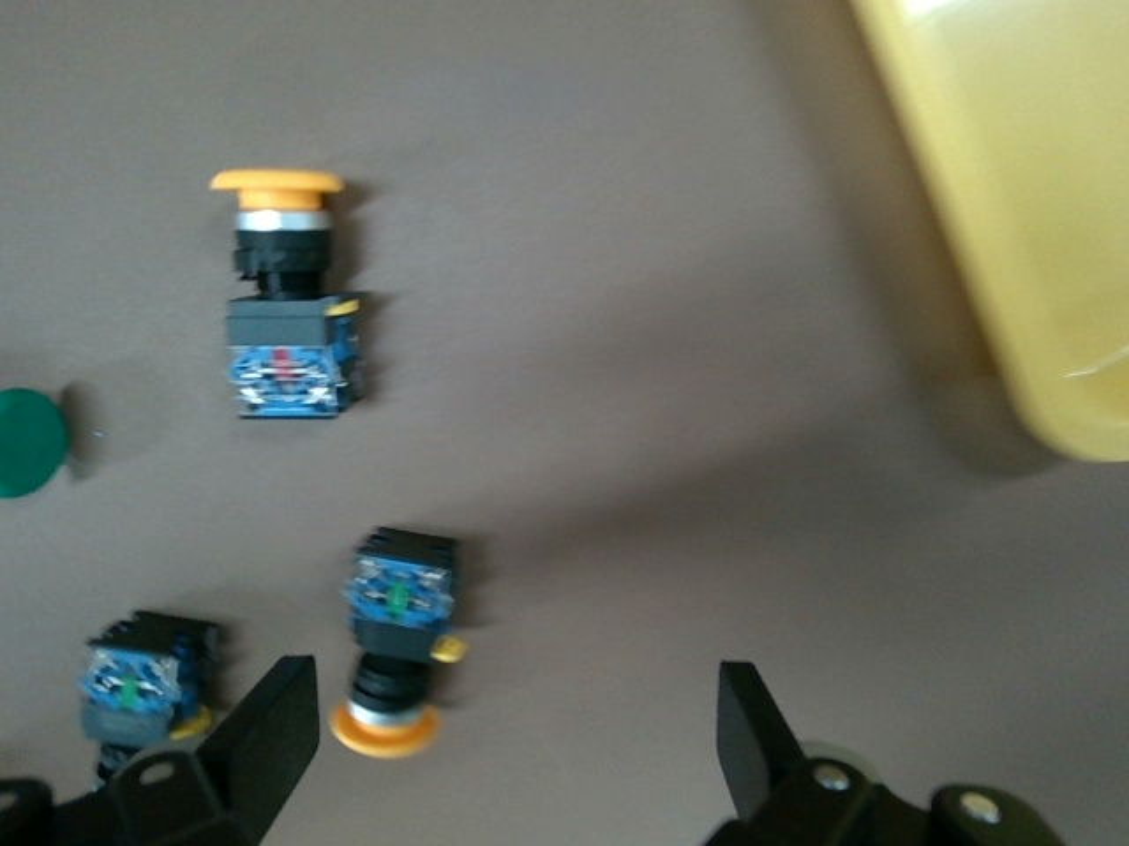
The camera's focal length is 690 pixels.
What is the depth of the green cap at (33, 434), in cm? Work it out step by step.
True span ≈ 3.5 cm
Edge pixels: (33, 392), (33, 490)
Apparent span = 490 - 392 = 98 px
Depth = focal length × true span / apparent span = 690 × 3.5 / 98 = 24.6 cm
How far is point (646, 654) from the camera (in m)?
0.271
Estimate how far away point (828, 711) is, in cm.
27.5
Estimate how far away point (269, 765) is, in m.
0.125
